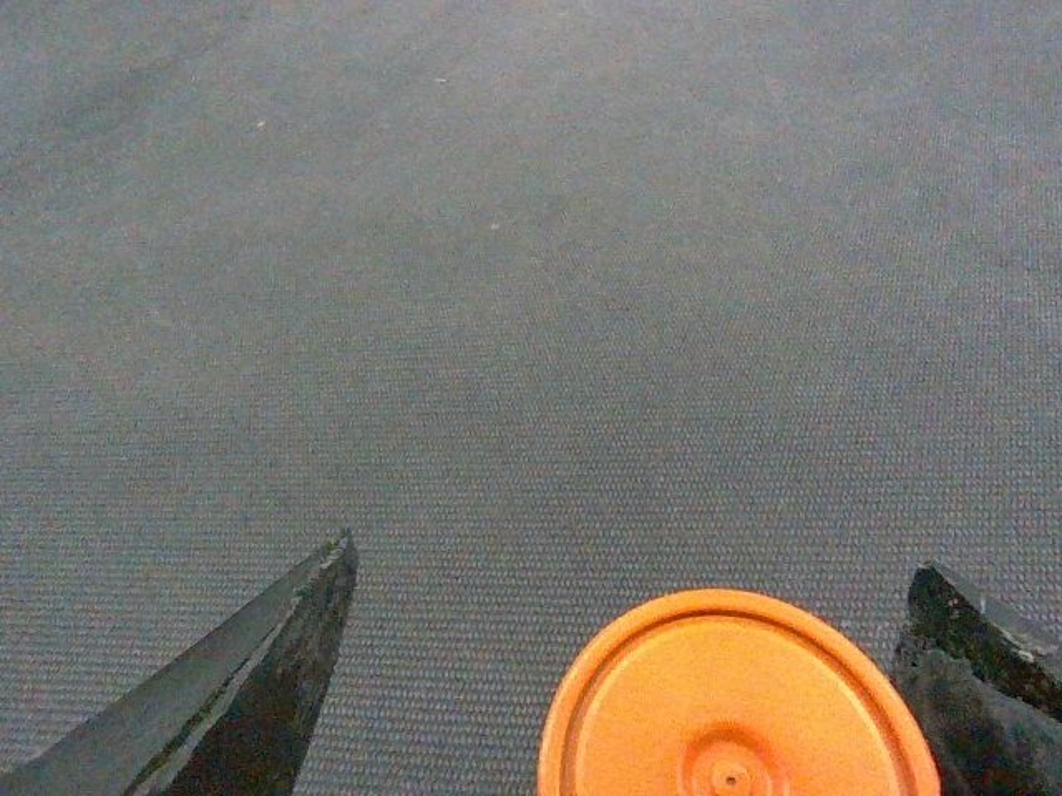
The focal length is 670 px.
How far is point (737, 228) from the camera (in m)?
0.267
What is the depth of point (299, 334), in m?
0.258
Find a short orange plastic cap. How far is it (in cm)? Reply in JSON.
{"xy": [739, 705], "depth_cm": 7.9}
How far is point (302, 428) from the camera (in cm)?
22.6
